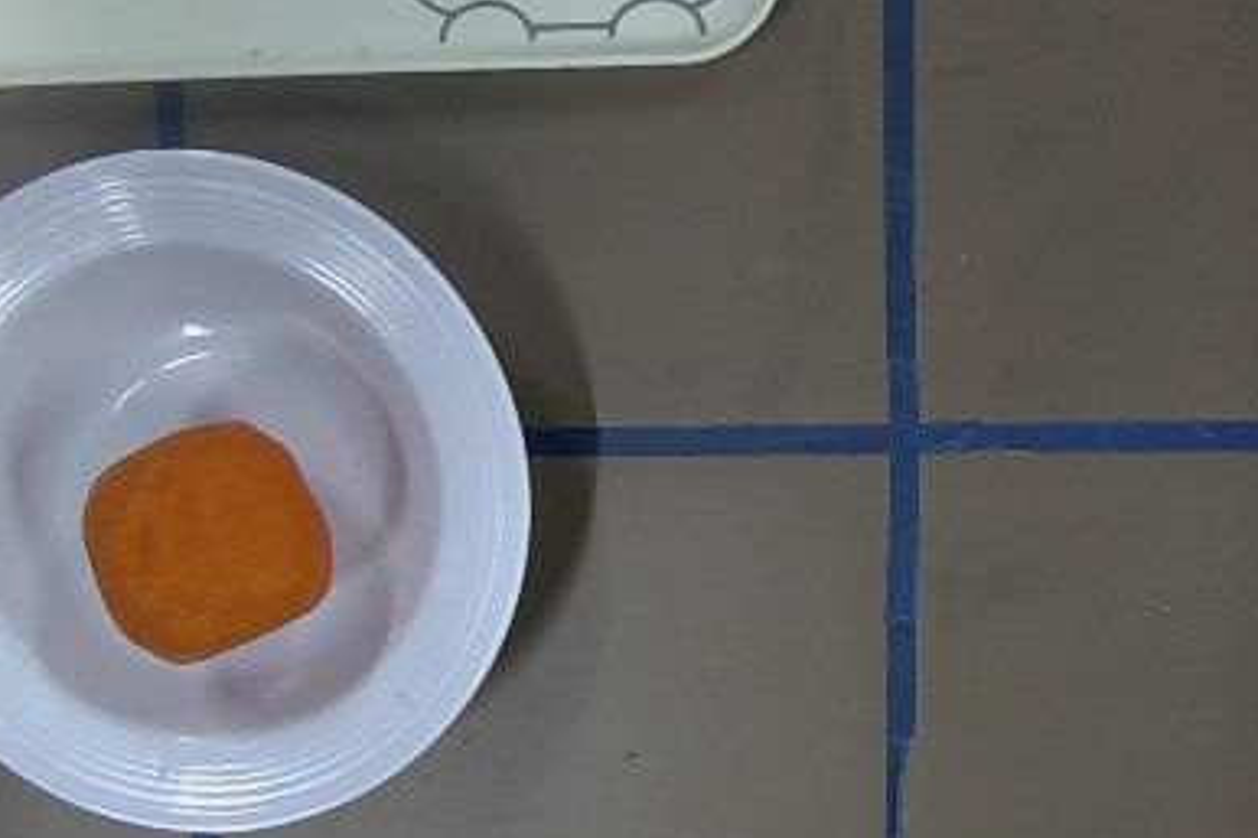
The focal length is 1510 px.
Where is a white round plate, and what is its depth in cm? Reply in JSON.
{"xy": [141, 298], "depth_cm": 48.9}
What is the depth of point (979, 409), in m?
0.498
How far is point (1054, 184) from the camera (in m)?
0.488
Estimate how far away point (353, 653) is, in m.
0.501
